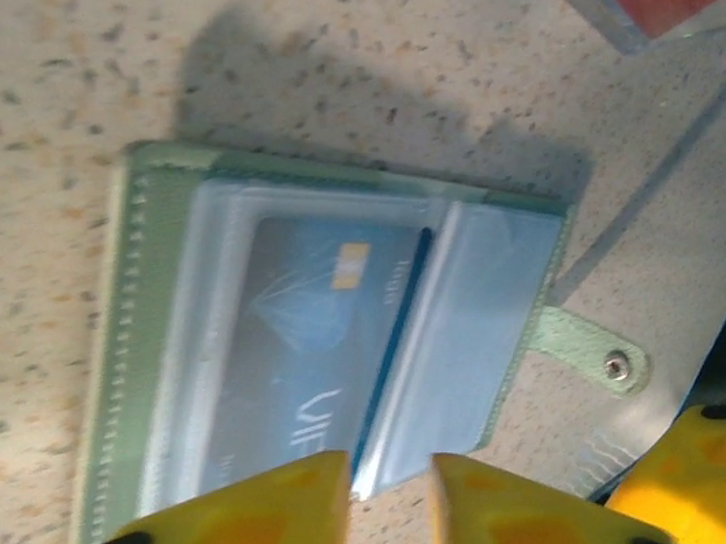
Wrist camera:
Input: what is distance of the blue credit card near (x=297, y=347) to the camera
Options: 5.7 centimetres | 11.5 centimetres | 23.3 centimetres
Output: 11.5 centimetres
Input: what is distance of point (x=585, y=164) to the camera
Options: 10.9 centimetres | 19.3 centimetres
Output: 19.3 centimetres
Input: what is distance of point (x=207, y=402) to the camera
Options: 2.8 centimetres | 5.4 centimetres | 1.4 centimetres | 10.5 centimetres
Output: 10.5 centimetres
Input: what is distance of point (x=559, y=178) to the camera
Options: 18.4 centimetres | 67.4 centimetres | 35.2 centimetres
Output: 18.4 centimetres
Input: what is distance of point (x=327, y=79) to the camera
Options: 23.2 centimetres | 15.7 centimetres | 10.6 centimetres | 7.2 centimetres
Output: 10.6 centimetres
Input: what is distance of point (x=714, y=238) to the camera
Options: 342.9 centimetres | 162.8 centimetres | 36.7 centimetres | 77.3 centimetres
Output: 36.7 centimetres
